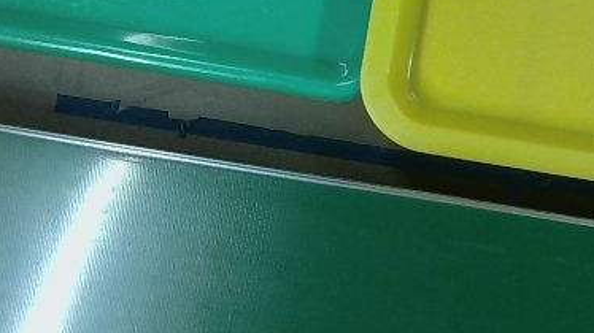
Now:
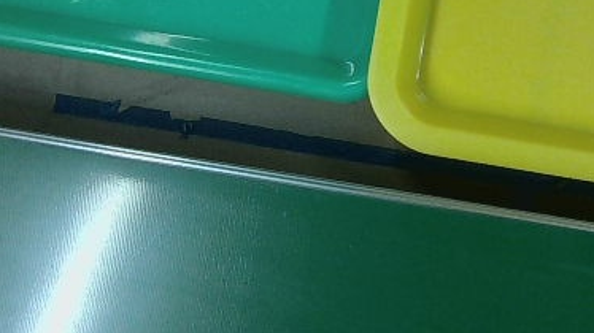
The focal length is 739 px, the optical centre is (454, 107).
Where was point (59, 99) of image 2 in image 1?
[60, 99]
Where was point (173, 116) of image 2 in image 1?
[171, 116]
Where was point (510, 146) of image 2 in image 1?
[499, 144]
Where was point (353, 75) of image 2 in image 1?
[346, 75]
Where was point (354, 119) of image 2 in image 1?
[348, 119]
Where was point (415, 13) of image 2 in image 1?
[406, 16]
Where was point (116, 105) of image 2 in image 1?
[115, 105]
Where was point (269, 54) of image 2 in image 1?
[264, 56]
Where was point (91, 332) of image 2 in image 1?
[91, 324]
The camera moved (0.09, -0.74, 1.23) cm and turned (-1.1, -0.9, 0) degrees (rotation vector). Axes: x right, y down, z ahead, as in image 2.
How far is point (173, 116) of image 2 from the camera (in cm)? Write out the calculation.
In image 1: (171, 116)
Lens distortion: small
With the camera's turn undone = (171, 116) rotated by (1.1, 0.9, 0) degrees = (184, 102)
Parallax in y = 102 - 116 = -14 px
Pixels from centre = 102 - 107 = -5 px
Depth = (focal length * move down - pixels from centre * move ahead) / parallax = (739 * (-0.74) - (-5) * 1.23) / (-14) = (-546.86 - (-6.15)) / (-14) = -540.71 / (-14) = 38.6 cm
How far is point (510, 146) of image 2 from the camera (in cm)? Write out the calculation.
In image 1: (499, 144)
Lens distortion: small
With the camera's turn undone = (499, 144) rotated by (1.1, 0.9, 0) degrees = (511, 130)
Parallax in y = 130 - 146 = -16 px
Pixels from centre = 130 - 107 = 23 px
Depth = (focal length * move down - pixels from centre * move ahead) / parallax = (739 * (-0.74) - 23 * 1.23) / (-16) = (-546.86 - 28.29) / (-16) = -575.15 / (-16) = 35.9 cm
